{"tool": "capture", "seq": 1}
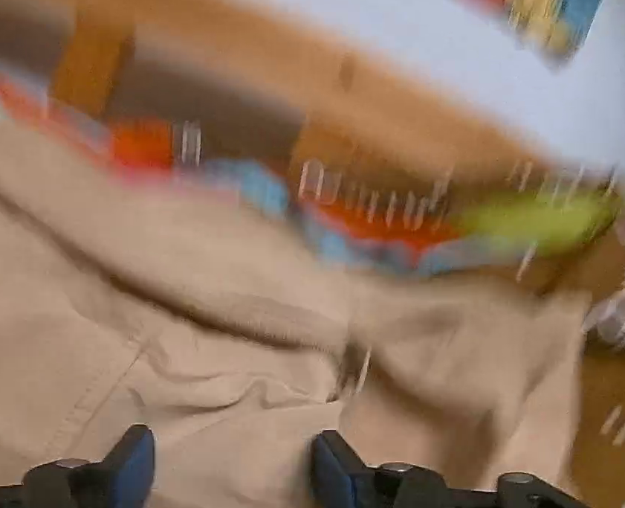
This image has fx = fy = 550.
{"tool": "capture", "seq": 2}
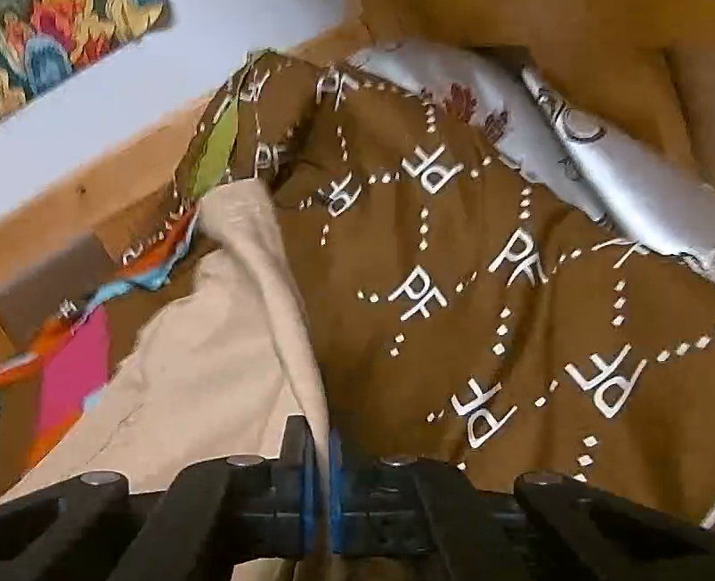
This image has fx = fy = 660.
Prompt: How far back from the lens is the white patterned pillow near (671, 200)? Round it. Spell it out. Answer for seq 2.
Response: Twenty-nine centimetres.

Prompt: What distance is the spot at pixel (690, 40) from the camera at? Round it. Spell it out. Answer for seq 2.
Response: Twenty-seven centimetres.

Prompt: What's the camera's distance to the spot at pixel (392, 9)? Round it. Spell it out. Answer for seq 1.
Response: Forty-one centimetres.

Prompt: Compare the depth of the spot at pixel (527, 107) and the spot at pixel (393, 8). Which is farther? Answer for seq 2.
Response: The spot at pixel (393, 8).

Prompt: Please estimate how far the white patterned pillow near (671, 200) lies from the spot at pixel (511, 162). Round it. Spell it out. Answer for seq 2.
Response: Ten centimetres.

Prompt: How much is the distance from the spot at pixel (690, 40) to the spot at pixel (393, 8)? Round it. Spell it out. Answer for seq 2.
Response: Thirty-six centimetres.

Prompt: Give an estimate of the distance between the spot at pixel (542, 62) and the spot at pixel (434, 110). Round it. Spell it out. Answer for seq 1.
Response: Thirteen centimetres.

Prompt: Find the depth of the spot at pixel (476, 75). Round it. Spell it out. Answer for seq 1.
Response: Forty-two centimetres.

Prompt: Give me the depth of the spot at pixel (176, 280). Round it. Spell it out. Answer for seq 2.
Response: Fifty-four centimetres.

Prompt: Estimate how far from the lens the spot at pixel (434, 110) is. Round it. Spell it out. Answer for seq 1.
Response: Thirty-seven centimetres.

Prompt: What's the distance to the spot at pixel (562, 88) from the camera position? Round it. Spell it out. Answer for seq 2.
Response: Forty centimetres.

